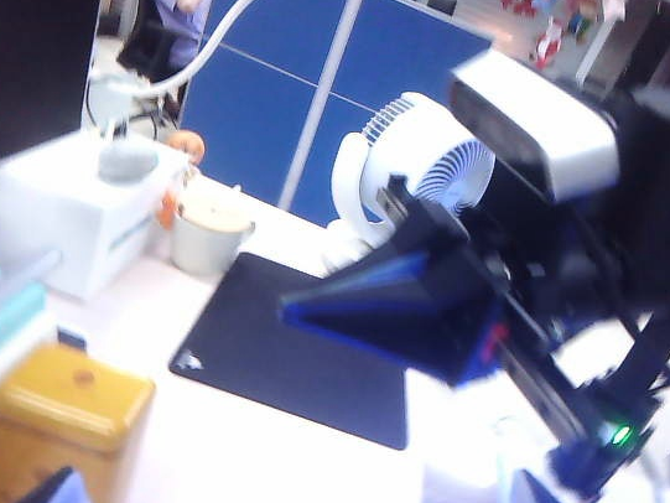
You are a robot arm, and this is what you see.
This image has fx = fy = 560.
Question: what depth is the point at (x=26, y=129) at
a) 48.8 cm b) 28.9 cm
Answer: a) 48.8 cm

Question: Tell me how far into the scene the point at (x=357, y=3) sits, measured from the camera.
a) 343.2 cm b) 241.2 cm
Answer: b) 241.2 cm

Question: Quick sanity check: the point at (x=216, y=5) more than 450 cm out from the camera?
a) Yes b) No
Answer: b) No

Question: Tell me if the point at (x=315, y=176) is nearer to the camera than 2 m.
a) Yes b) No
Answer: b) No

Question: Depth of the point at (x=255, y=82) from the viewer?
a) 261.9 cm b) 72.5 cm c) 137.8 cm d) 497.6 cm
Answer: a) 261.9 cm

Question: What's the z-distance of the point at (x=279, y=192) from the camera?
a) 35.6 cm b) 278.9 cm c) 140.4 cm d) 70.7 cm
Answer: b) 278.9 cm

